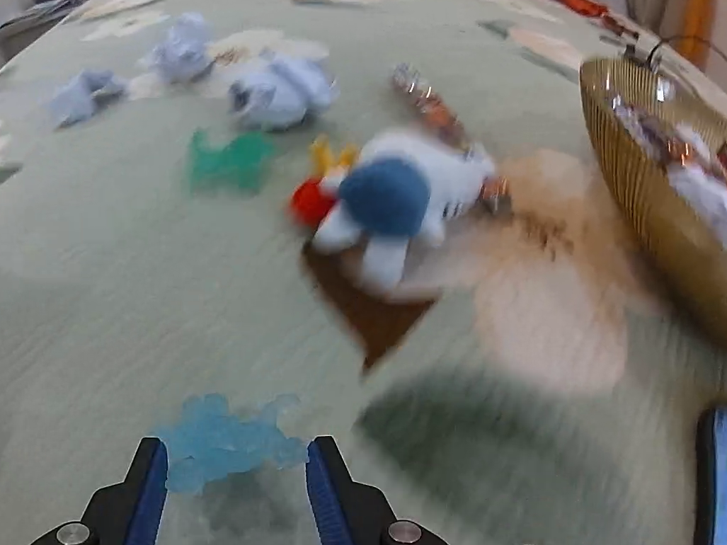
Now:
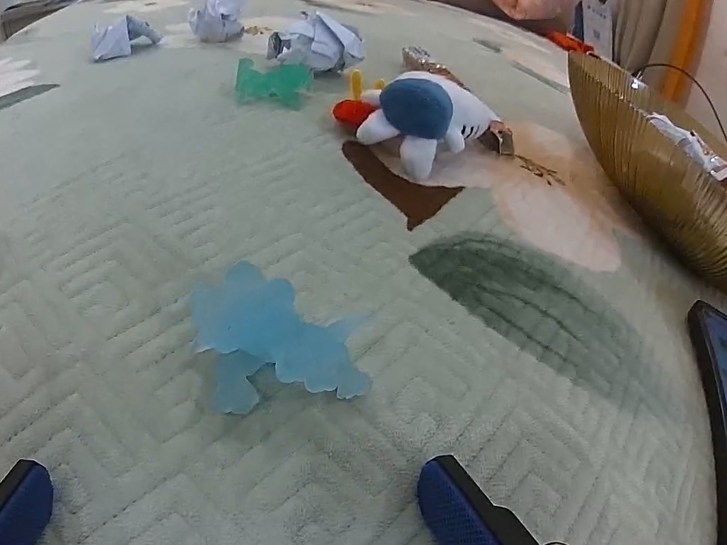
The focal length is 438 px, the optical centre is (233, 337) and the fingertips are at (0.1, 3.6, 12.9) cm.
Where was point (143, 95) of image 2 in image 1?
[100, 179]
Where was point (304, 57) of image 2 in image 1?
[264, 116]
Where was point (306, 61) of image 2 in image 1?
[267, 120]
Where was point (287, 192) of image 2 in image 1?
[229, 338]
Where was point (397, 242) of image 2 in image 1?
[346, 401]
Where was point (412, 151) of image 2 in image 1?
[378, 259]
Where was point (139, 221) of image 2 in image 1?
[81, 379]
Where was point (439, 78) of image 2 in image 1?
[418, 137]
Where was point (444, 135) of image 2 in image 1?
[418, 230]
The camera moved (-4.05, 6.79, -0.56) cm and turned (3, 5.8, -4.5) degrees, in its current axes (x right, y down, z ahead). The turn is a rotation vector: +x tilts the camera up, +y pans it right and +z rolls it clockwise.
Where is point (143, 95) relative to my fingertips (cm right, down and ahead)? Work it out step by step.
Same point in image 1: (100, 179)
Lens distortion: too large to triangulate
Depth by eye ≈ 24.3 cm
Right of the camera ≈ -5.7 cm
Down from the camera ≈ -15.4 cm
From the fingertips = (right, down, depth) - fingertips = (-5.7, -15.4, 24.3) - (0.1, 3.6, 12.9) = (-5.8, -19.0, 11.4) cm
Between the fingers? no
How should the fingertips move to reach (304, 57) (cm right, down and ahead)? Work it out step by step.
Same point in image 1: (264, 116)
Lens distortion: too large to triangulate
Depth by eye ≈ 23.9 cm
Right of the camera ≈ 4.6 cm
Down from the camera ≈ -18.2 cm
From the fingertips = (right, down, depth) - fingertips = (4.6, -18.2, 23.9) - (0.1, 3.6, 12.9) = (4.5, -21.8, 11.0) cm
Between the fingers? no
